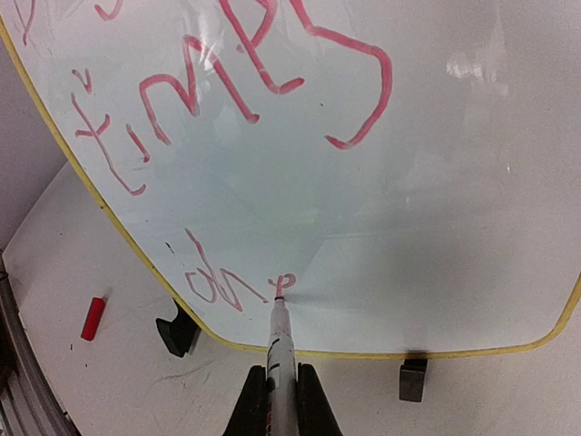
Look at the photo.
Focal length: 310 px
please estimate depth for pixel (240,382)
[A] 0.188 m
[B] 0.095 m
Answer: A
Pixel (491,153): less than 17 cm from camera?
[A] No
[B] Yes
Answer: B
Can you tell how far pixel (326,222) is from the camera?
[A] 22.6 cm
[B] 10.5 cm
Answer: B
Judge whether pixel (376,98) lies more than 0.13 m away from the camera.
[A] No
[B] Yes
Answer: A
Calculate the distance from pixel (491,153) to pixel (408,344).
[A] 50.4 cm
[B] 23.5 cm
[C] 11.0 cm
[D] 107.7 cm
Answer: C
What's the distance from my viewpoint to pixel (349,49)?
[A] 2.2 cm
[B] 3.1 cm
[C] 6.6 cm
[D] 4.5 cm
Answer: C
